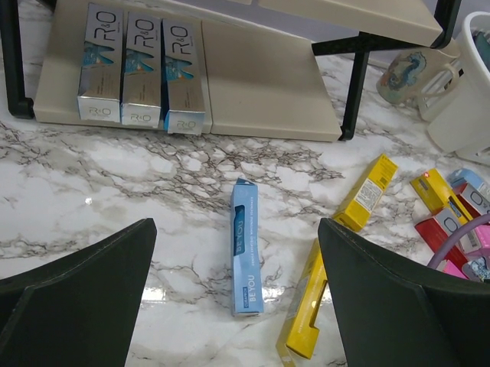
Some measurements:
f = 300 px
Operator: Identify the one nearer the gripper fingertips: the teal-blue carton seen at (x=246, y=264) or the matte yellow carton seen at (x=353, y=214).
Robot: teal-blue carton
Operator: Lateral shift needed to align the end effector with the beige board seen at (x=268, y=92) (m)?
Robot: right by 0.043
Operator: How much further along its pointing direction must the tool tip go to reach the level of the beige board seen at (x=268, y=92) (m)? Just the number.
Robot: 0.374
